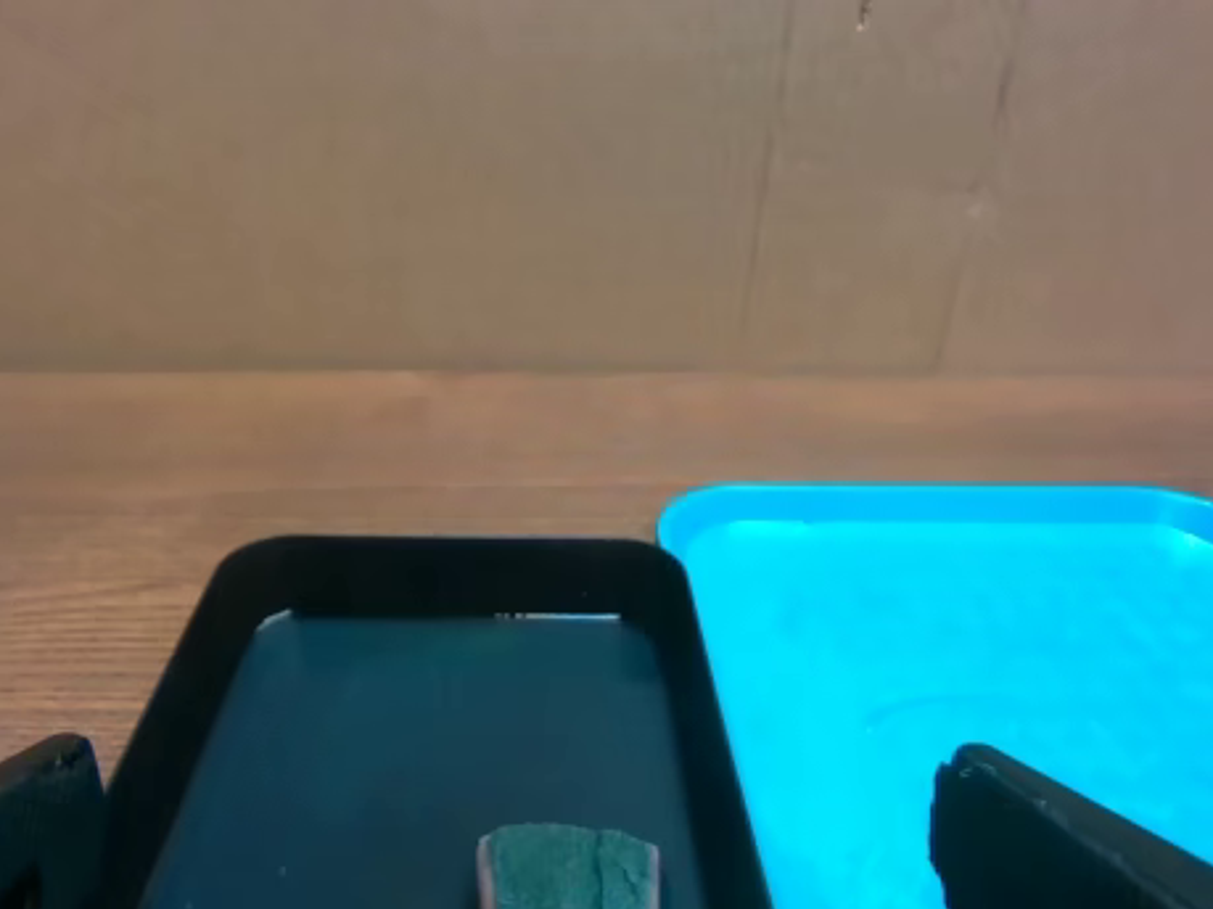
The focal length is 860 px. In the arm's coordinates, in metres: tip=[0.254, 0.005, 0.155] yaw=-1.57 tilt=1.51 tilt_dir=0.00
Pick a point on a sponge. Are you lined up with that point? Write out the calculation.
Sponge: at (566, 881)
Going straight down, the gripper lands: below the picture
Error right in the picture ≈ 0.015 m
Error up in the picture ≈ 0.084 m
Picture right, in the arm's axes = (cos(yaw), sin(yaw)) = (cos(-1.57), sin(-1.57)) = (0.001, -1.000)
Picture up, in the arm's axes = (-sin(yaw), cos(yaw)) = (1.000, 0.001)
Move = error right · picture right + error up · picture up = 0.015 · (0.001, -1.000) + 0.084 · (1.000, 0.001) = (0.084, -0.015) m
Target = tip + move = (0.254, 0.005) + (0.084, -0.015) = (0.338, -0.010) m
Length of the move = √(0.084² + (-0.015)²) = 0.085 m
Lined up (within 0.02 m)? 0.085 ≥ 0.02, so no
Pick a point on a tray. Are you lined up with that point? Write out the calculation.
Tray: at (1103, 630)
Going straight down, the gripper lands: below the picture
Error right in the picture ≈ 0.256 m
Error up in the picture ≈ 0.224 m
Picture right, in the arm's axes = (cos(yaw), sin(yaw)) = (cos(-1.57), sin(-1.57)) = (0.001, -1.000)
Picture up, in the arm's axes = (-sin(yaw), cos(yaw)) = (1.000, 0.001)
Move = error right · picture right + error up · picture up = 0.256 · (0.001, -1.000) + 0.224 · (1.000, 0.001) = (0.224, -0.256) m
Target = tip + move = (0.254, 0.005) + (0.224, -0.256) = (0.478, -0.251) m
Length of the move = √(0.224² + (-0.256)²) = 0.340 m
Lined up (within 0.02 m)? 0.340 ≥ 0.02, so no
